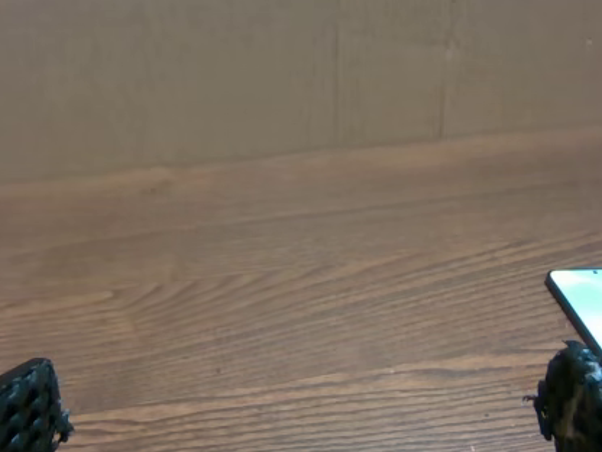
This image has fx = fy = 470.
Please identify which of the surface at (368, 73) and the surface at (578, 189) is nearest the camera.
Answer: the surface at (578, 189)
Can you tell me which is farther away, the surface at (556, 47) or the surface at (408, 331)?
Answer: the surface at (556, 47)
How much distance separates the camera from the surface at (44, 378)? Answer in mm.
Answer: 90mm
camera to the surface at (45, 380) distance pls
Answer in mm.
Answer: 91mm
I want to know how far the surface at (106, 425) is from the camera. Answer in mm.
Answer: 280mm
